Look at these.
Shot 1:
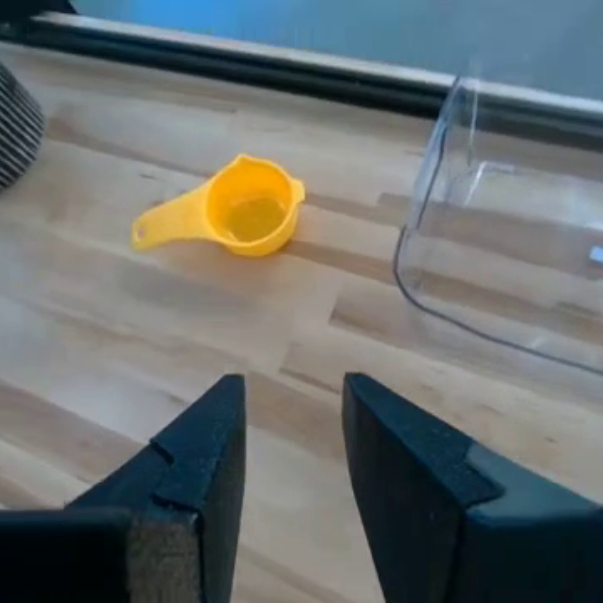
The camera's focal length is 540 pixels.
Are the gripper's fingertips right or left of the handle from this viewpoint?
right
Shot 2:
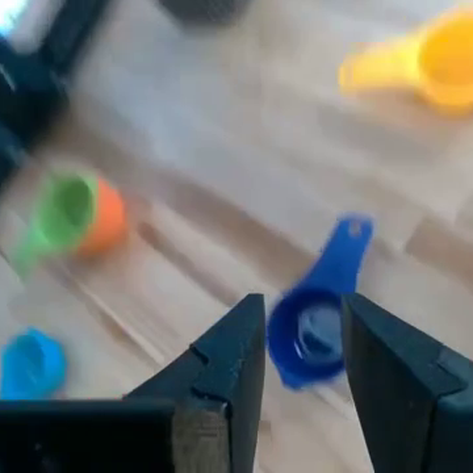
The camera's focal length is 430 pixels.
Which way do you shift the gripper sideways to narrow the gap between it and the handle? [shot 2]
right
